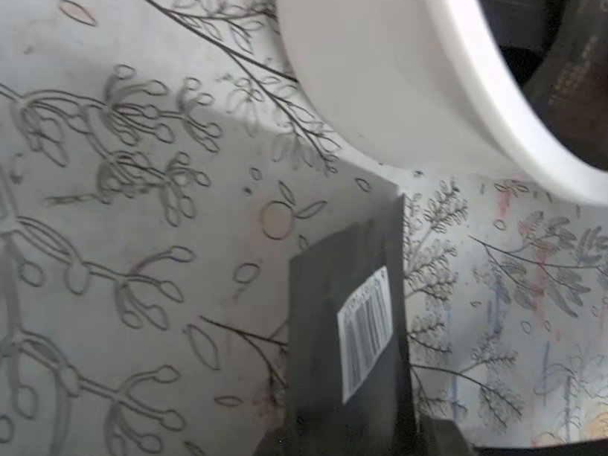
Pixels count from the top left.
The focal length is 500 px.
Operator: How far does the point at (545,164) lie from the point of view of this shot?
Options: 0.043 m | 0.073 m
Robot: 0.073 m
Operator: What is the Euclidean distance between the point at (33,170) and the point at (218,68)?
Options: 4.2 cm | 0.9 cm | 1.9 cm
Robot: 4.2 cm
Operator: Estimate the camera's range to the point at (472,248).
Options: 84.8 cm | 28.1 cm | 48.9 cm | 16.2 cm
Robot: 16.2 cm
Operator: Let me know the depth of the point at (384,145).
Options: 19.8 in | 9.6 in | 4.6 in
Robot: 4.6 in
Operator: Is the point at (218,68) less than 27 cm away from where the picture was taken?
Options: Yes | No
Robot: Yes
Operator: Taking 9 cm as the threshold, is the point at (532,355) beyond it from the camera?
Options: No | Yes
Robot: Yes
